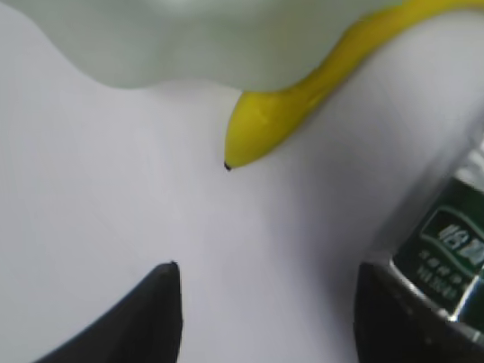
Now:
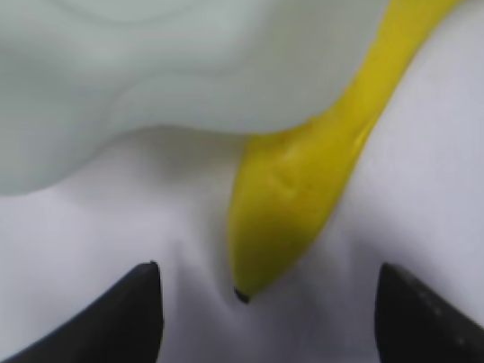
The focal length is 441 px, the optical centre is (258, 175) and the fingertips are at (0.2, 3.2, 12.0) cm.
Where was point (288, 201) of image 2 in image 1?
[263, 125]
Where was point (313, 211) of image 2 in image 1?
[276, 133]
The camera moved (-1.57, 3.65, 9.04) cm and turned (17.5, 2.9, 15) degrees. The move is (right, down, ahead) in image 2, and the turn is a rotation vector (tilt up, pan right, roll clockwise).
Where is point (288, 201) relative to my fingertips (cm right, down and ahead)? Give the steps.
In image 1: (263, 125)
Lens distortion: small
Corrected for the turn = (263, 125) rotated by (-17.5, -2.9, -15) degrees = (245, 263)
Shift in y = 263 − 201 = 62 px
Pixels from centre = 263 − 175 = 88 px
Depth = (focal length × move down − pixels from centre × move ahead) ÷ shift = (441 × 3.65 − 88 × 9.04) ÷ 62 = (1609.65 − 795.52) ÷ 62 = 814.13 ÷ 62 = 13.1 cm
Right of the camera = (x − centre x) × depth ÷ focal length = (288 − 258) × 13.1 ÷ 441 = 0.9 cm
Down from the camera = (y − centre y) × depth ÷ focal length = (201 − 175) × 13.1 ÷ 441 = 0.8 cm
From the fingertips = (right, down, depth) − fingertips = (0.9, 0.8, 13.1) − (0.2, 3.2, 12.0) = (0.7, -2.4, 1.1) cm
Would the fingertips close on that exact spot? no
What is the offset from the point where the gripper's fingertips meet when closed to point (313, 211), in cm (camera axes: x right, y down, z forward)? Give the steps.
In image 1: (276, 133)
Lens distortion: small
Corrected for the turn = (276, 133) rotated by (-17.5, -2.9, -15) degrees = (260, 267)
Shift in y = 267 − 211 = 56 px
Pixels from centre = 267 − 175 = 92 px
Depth = (focal length × move down − pixels from centre × move ahead) ÷ shift = (441 × 3.65 − 92 × 9.04) ÷ 56 = (1609.65 − 831.68) ÷ 56 = 777.97 ÷ 56 = 13.9 cm
Right of the camera = (x − centre x) × depth ÷ focal length = (313 − 258) × 13.9 ÷ 441 = 1.7 cm
Down from the camera = (y − centre y) × depth ÷ focal length = (211 − 175) × 13.9 ÷ 441 = 1.1 cm
From the fingertips = (right, down, depth) − fingertips = (1.7, 1.1, 13.9) − (0.2, 3.2, 12.0) = (1.5, -2.1, 1.9) cm
Would the fingertips close on that exact spot? no
